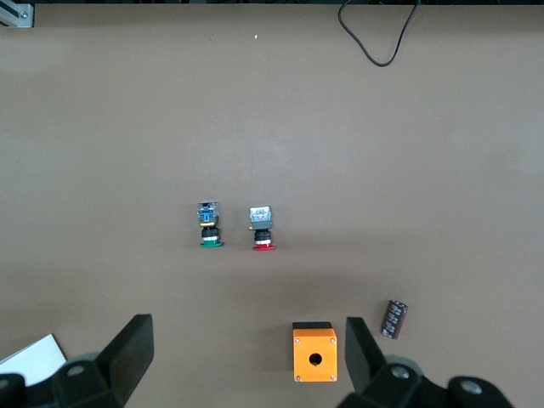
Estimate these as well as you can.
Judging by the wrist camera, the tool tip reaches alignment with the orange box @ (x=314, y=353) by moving down.
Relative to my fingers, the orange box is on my right.
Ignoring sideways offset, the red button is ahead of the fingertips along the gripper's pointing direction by 41 centimeters.
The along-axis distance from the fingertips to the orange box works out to 36 centimeters.
